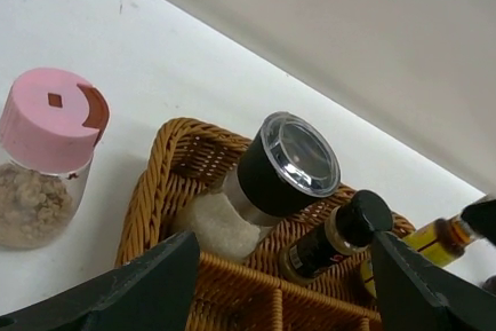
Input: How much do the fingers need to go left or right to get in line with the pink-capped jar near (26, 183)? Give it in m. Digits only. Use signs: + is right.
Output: -0.141
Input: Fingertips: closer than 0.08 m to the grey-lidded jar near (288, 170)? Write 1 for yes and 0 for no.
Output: 0
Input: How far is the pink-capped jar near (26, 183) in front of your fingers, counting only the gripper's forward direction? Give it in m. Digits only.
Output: 0.073
